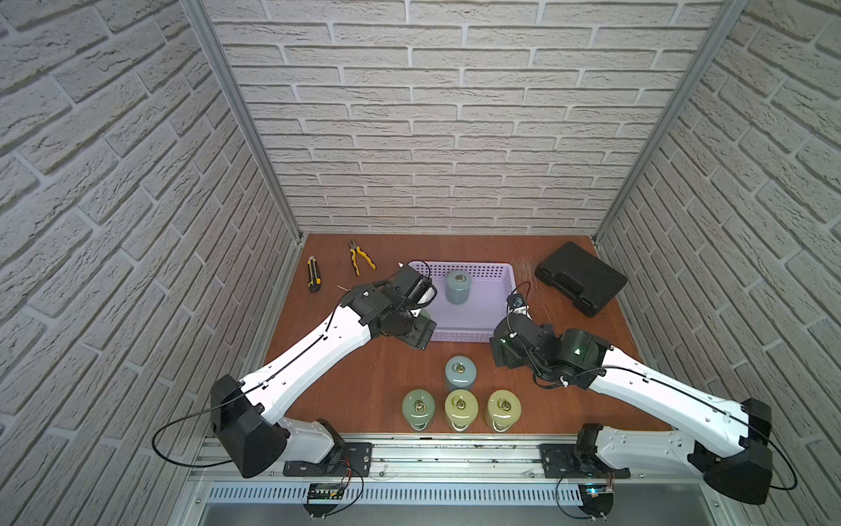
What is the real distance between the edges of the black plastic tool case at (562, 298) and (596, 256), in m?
0.21
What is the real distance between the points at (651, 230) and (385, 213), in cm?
88.4
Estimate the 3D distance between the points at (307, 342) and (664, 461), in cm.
60.3
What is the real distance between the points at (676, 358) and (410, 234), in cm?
93.8
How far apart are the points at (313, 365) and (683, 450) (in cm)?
58.1
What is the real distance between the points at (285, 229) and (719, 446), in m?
1.27
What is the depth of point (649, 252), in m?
0.98
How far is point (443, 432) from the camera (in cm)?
79.6
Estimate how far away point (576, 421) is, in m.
0.82
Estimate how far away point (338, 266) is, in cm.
113.2
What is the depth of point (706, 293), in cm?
77.8
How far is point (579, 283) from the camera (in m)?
1.02
